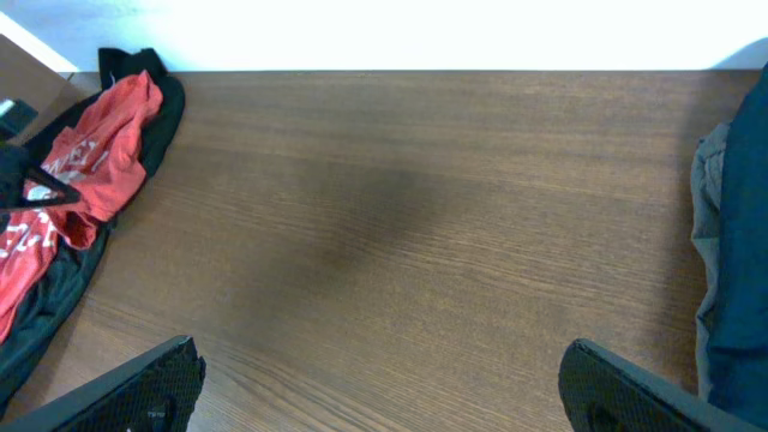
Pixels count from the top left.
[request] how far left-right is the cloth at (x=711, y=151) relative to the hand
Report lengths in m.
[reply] Something like 0.260 m right.
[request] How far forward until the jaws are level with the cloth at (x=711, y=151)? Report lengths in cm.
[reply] 22.8 cm.
